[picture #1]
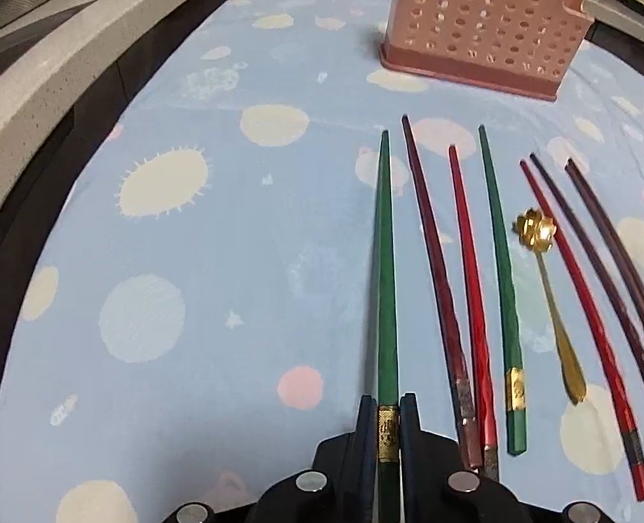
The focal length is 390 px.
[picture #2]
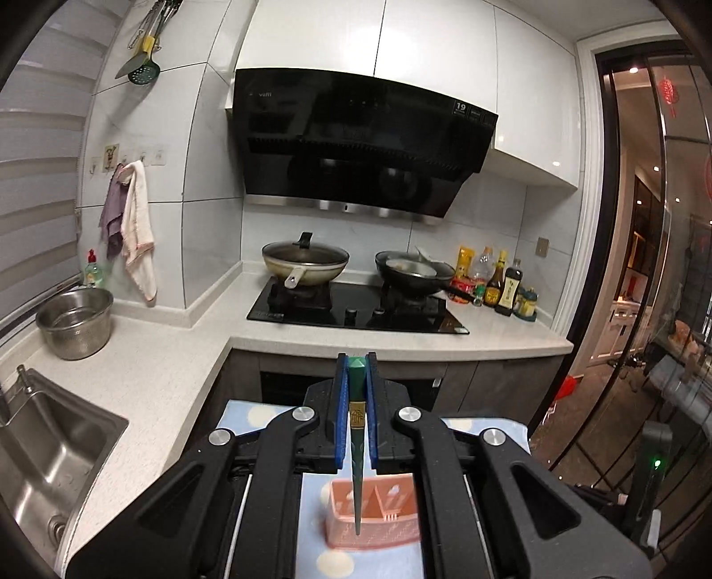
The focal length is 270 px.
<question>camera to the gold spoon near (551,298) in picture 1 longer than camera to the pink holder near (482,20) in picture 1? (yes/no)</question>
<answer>No.</answer>
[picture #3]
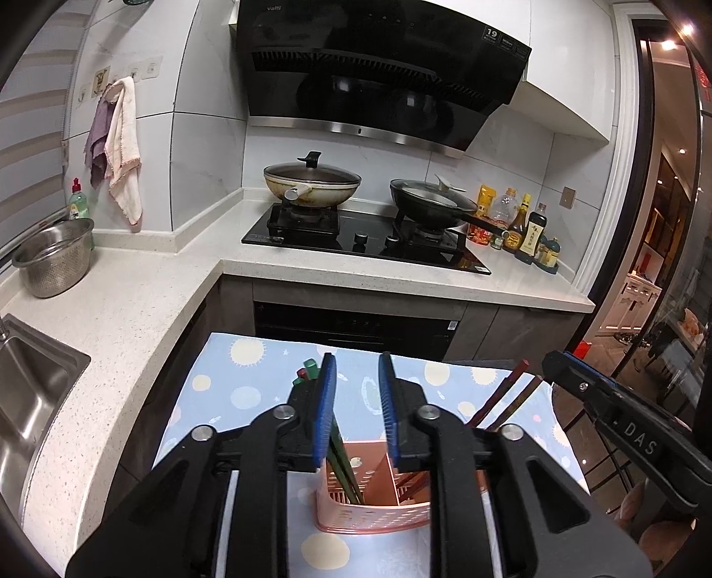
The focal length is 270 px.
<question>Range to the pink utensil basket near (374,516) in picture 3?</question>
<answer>0.177 metres.</answer>
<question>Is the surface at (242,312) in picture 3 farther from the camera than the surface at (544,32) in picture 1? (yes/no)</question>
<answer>Yes.</answer>
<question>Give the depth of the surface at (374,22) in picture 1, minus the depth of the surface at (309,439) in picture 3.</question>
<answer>0.328 metres.</answer>
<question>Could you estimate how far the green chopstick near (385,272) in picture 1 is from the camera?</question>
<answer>0.189 metres.</answer>
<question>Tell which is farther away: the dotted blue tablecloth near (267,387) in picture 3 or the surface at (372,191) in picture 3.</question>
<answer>The surface at (372,191) in picture 3.</answer>
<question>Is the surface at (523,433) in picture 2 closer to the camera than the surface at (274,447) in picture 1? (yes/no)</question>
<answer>No.</answer>
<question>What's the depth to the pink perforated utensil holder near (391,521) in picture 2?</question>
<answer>0.230 metres.</answer>
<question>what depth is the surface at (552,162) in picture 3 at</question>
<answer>1.029 metres.</answer>
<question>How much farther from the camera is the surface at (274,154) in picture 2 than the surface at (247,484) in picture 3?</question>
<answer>0.879 metres.</answer>
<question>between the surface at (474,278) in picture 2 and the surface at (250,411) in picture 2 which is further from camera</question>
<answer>The surface at (474,278) in picture 2.</answer>
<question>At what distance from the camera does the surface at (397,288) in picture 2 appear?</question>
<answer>1.031 metres.</answer>
